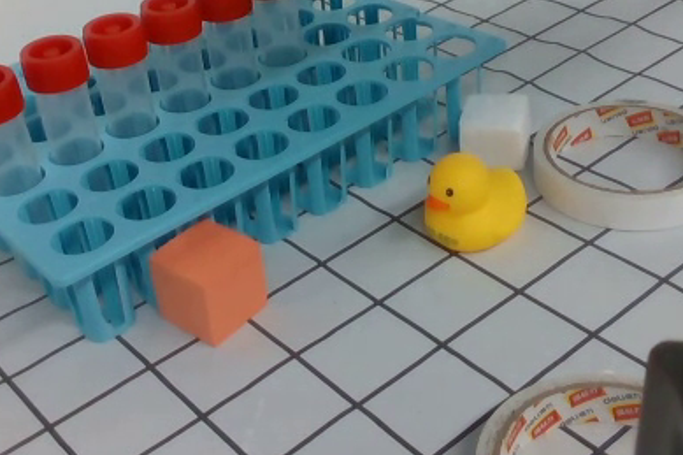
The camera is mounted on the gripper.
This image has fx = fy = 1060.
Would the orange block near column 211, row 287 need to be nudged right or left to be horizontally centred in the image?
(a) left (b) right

b

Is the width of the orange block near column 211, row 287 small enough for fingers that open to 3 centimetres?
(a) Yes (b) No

b

